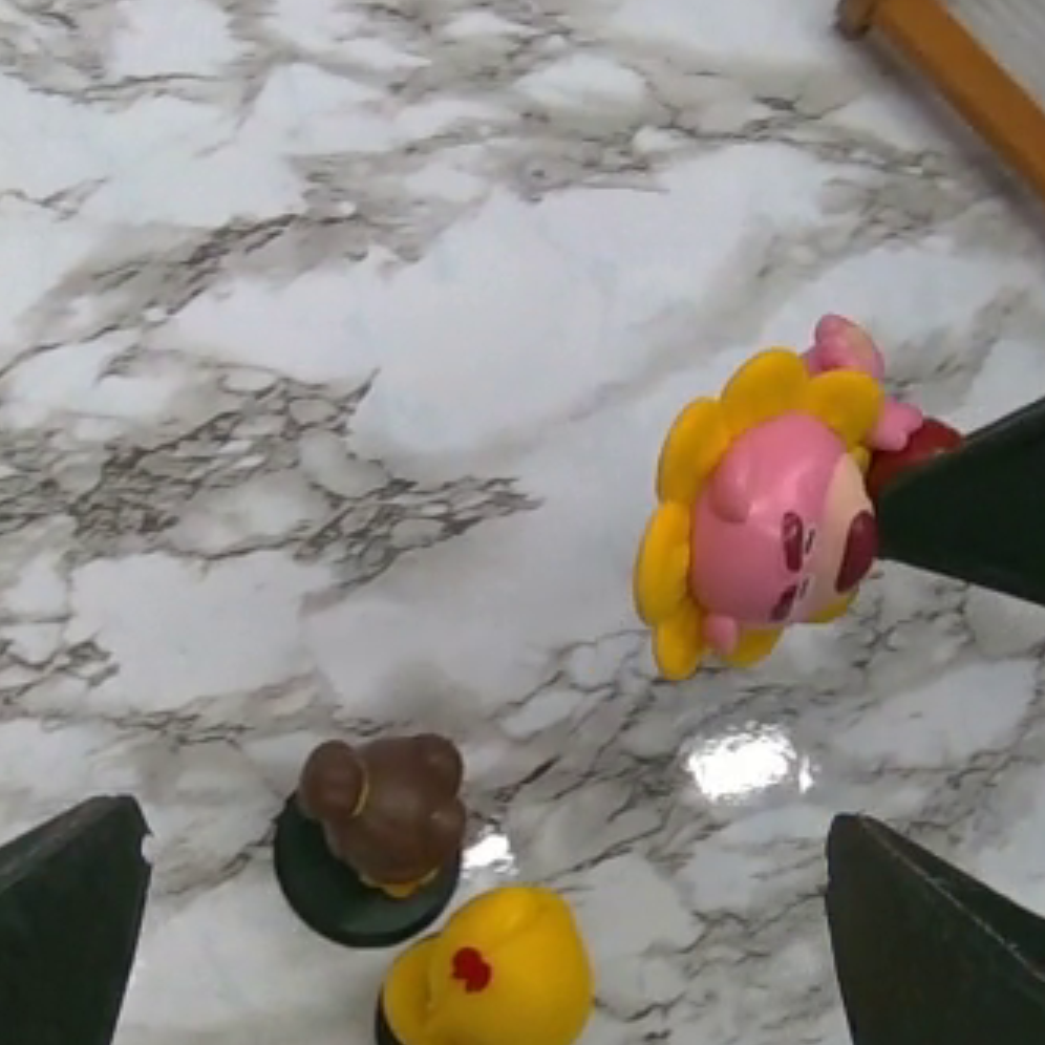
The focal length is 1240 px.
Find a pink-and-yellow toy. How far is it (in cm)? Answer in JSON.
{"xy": [760, 536], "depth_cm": 18.9}
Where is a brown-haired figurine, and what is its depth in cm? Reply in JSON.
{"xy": [369, 835], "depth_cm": 25.7}
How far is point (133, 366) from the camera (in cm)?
32.5
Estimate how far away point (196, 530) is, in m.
0.318
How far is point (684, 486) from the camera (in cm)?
19.2
